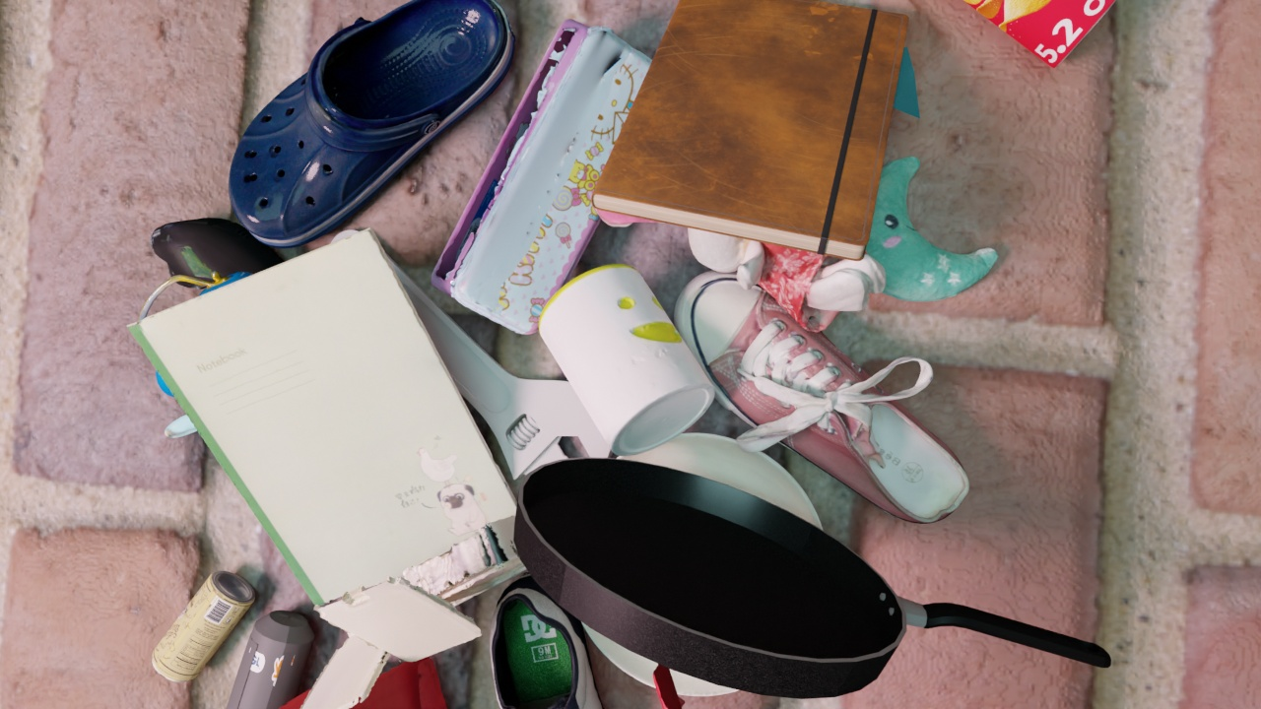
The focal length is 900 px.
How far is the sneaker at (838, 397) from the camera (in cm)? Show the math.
Edges: (673, 319), (963, 468)
Real size across the view ≈ 21.9 cm
Size in the image = √((963 − 673)² + (468 − 319)²) = 326 px
Depth = focal length × real size ÷ size in the image = 900 × 21.9 ÷ 326 = 60.5 cm
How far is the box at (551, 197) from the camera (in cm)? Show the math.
Edges: (622, 39), (481, 315)
Real size across the view ≈ 21.8 cm
Size in the image = √((622 − 481)² + (315 − 39)²) = 310 px
Depth = focal length × real size ÷ size in the image = 900 × 21.8 ÷ 310 = 63.3 cm
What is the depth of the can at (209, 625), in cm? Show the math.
Edges: (241, 577), (164, 678)
Real size across the view ≈ 9.7 cm
Size in the image = √((241 − 164)² + (678 − 577)²) = 127 px
Depth = focal length × real size ÷ size in the image = 900 × 9.7 ÷ 127 = 68.7 cm
